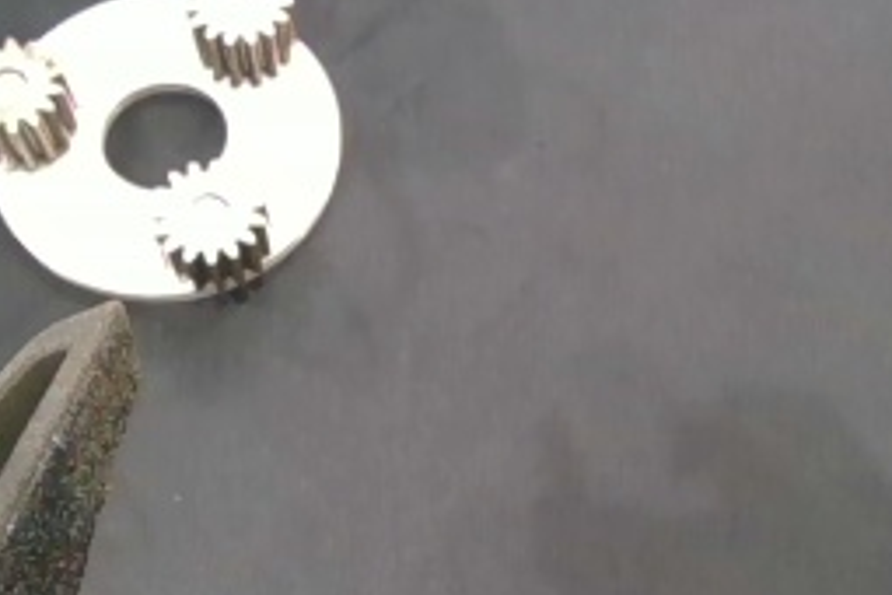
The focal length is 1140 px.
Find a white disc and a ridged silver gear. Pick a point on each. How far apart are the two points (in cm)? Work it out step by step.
White disc: at (78, 211), depth ≈ 43.9 cm
Ridged silver gear: at (211, 229), depth ≈ 40.9 cm
Offset across the image ≈ 5.9 cm
Depth offset = 43.9 − 40.9 = 3.0 cm
Total distance = √(offset across the image² + depth offset²) = √(5.9² + 3.0²) = 6.6 cm
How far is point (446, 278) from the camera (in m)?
0.442
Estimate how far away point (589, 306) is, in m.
0.441
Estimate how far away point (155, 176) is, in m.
0.451
